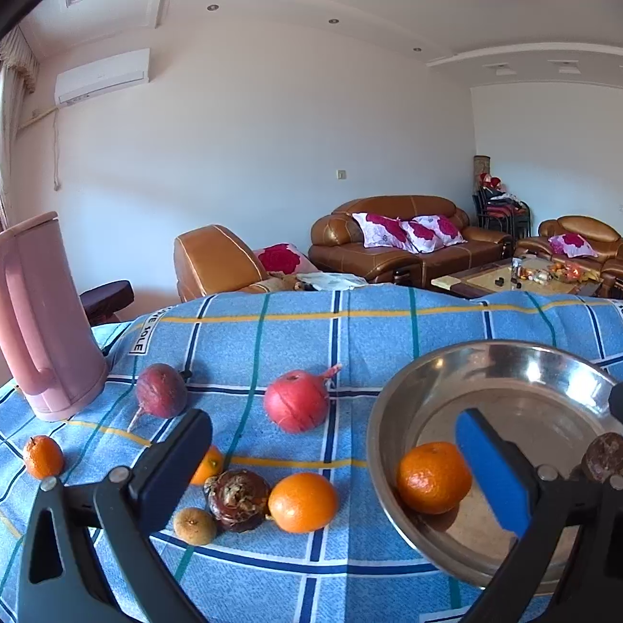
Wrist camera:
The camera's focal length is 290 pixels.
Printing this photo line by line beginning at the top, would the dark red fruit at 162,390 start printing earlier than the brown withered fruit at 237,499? yes
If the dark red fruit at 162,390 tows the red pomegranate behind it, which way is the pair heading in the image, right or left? left
